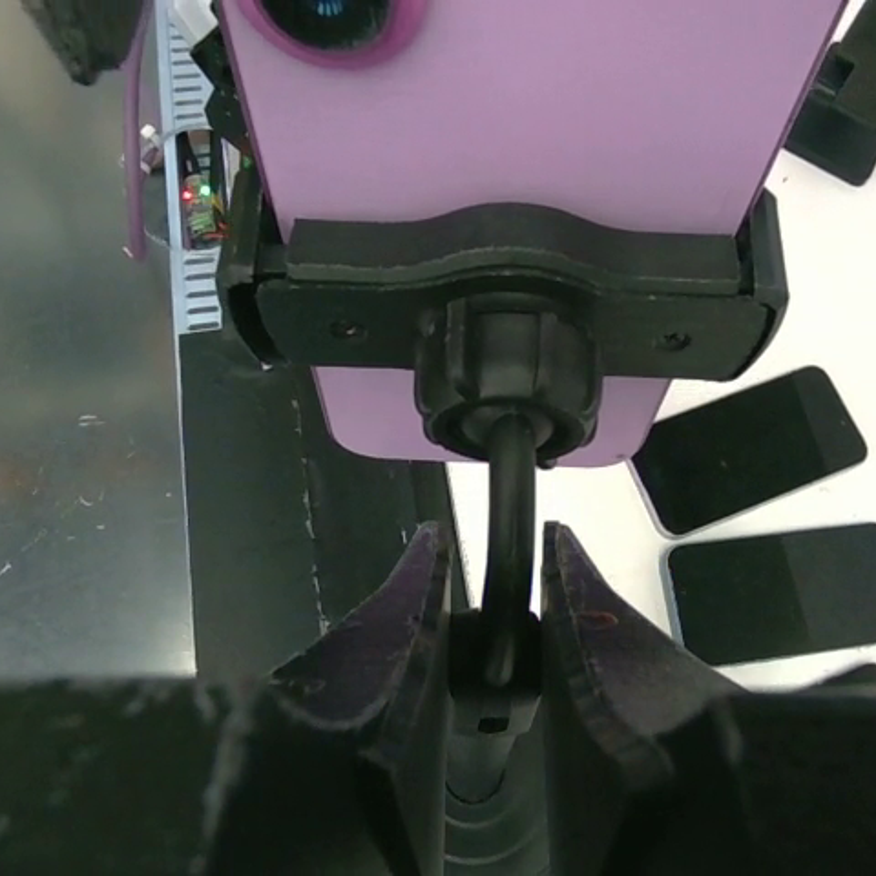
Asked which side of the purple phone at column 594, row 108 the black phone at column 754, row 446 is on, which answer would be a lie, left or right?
left
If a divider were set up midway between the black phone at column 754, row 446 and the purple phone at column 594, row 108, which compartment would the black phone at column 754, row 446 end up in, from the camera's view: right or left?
right
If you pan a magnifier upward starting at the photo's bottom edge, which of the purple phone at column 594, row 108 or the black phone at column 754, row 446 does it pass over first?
the black phone
